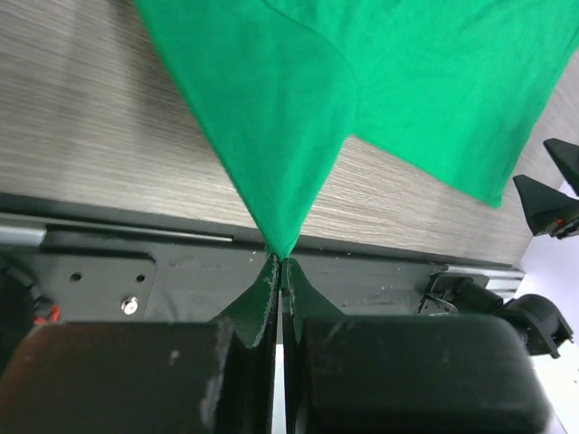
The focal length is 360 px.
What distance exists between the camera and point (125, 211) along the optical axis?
0.235 metres

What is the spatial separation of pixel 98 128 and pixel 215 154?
0.077m

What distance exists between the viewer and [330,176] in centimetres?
32.8

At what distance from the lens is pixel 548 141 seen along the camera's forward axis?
40.7cm

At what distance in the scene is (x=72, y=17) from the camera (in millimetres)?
180

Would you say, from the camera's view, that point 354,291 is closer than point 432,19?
No

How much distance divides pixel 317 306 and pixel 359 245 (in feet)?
1.029

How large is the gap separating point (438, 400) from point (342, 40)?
29.0cm

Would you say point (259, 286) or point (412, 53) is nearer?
point (259, 286)

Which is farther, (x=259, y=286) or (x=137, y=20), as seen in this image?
(x=137, y=20)

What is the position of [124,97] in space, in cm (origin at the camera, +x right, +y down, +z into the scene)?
(-9.8, -7.2, 20.8)

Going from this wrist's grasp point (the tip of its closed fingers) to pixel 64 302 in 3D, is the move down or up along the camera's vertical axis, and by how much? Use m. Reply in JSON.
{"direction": "down", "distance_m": 0.036}

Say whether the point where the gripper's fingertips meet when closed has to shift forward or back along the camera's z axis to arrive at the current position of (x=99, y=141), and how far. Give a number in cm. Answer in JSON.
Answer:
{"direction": "forward", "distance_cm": 6.0}

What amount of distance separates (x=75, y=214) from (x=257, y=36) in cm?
16.6

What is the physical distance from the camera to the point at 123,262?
0.242m

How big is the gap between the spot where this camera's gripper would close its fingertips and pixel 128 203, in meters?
0.137

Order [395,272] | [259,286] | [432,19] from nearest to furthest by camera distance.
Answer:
[259,286] → [432,19] → [395,272]

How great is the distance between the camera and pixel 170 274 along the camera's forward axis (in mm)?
272

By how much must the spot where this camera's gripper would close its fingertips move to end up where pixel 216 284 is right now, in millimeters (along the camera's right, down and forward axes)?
(-59, 37, 151)

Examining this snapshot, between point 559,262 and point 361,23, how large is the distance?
731 mm

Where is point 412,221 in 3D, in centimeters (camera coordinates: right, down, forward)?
(15.0, 0.3, 43.7)

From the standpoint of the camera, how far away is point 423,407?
0.029 metres

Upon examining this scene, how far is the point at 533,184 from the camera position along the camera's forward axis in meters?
0.479

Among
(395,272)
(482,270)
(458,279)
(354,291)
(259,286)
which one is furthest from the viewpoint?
(482,270)

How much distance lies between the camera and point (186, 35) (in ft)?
0.700

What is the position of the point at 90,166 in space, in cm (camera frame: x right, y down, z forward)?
(-12.0, -3.1, 21.3)

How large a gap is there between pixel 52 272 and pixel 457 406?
0.249 meters
